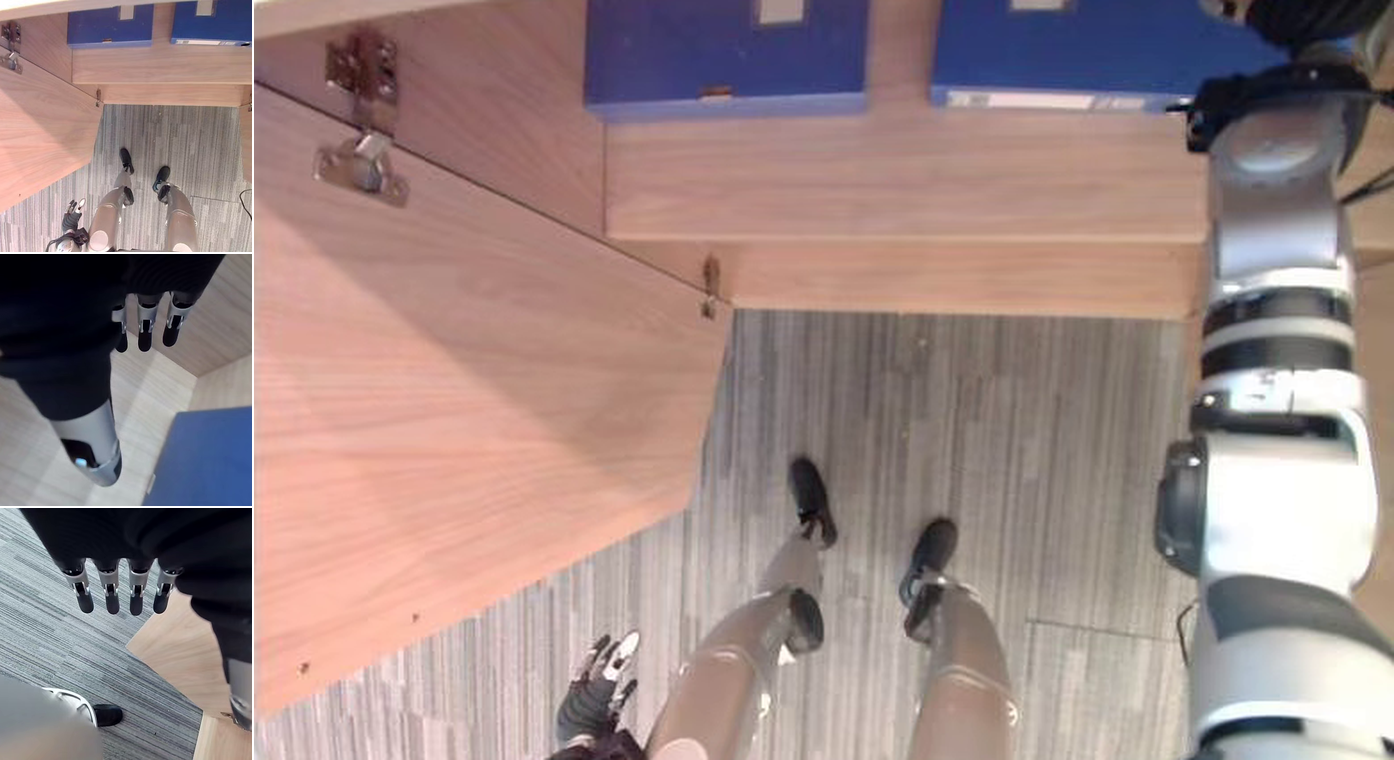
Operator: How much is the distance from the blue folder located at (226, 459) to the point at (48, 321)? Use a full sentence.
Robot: As the crow flies, the blue folder located at (226, 459) to the point at (48, 321) is 256 millimeters.
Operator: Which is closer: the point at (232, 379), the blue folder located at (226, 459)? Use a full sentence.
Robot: Between the point at (232, 379) and the blue folder located at (226, 459), the one more in the foreground is the blue folder located at (226, 459).
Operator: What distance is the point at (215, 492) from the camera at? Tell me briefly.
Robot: The point at (215, 492) sits 191 millimeters from the camera.
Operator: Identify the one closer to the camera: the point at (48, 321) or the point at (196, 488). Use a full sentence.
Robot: Measured from the camera, the closer of the point at (48, 321) and the point at (196, 488) is the point at (48, 321).
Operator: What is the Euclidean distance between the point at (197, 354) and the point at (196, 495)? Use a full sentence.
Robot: The distance from the point at (197, 354) to the point at (196, 495) is 299 millimeters.
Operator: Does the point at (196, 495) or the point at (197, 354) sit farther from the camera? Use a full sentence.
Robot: Between the point at (196, 495) and the point at (197, 354), the more distant from the lens is the point at (197, 354).
